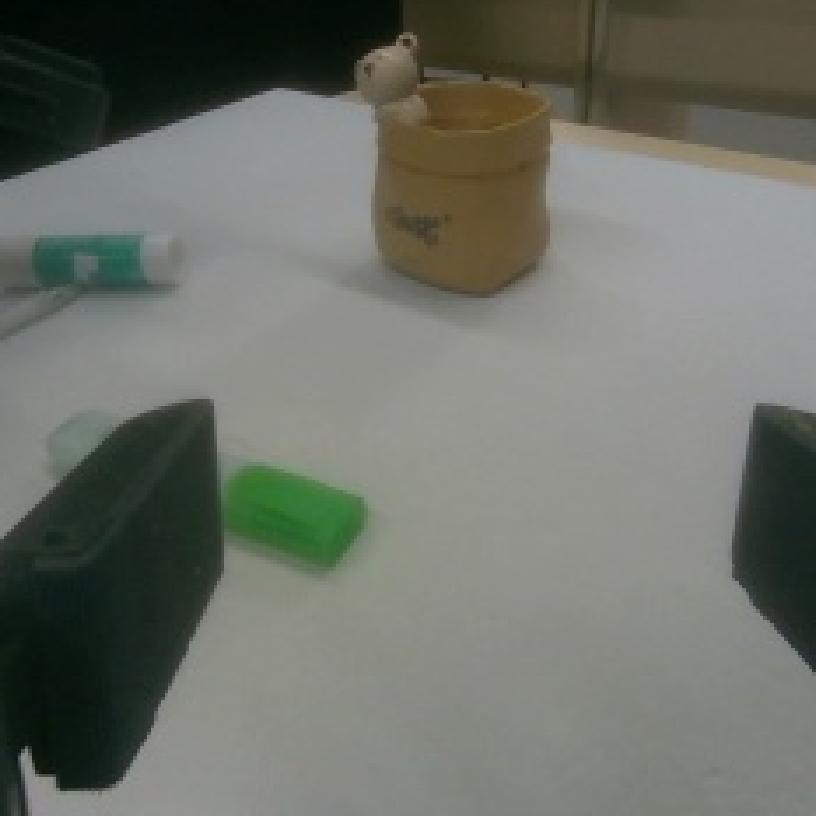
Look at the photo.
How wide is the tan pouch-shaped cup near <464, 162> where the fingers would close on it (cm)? approx. 7.6 centimetres
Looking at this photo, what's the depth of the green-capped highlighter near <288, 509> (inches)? approx. 9.0 inches
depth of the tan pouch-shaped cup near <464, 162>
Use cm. approx. 31.7 centimetres
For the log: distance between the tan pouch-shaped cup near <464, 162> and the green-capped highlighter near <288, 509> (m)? approx. 0.169 metres
